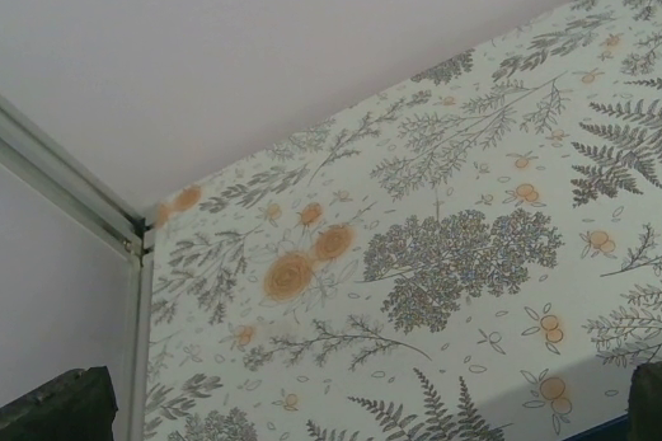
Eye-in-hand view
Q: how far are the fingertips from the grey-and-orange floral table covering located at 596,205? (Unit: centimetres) roughly 28.6 centimetres
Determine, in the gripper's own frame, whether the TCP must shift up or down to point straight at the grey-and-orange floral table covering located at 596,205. down
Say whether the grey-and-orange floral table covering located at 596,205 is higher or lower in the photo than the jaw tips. higher
